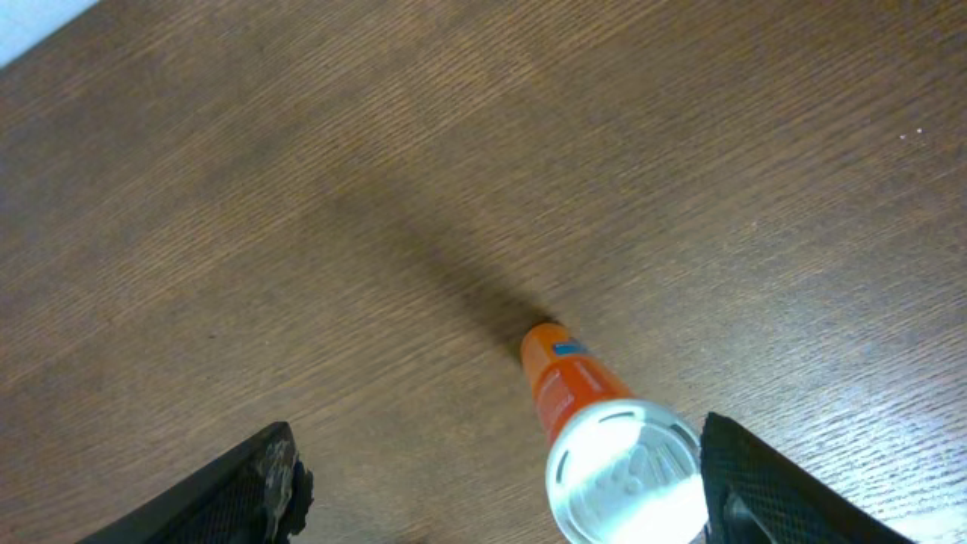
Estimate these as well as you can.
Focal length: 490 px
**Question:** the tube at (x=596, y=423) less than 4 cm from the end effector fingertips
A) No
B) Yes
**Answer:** B) Yes

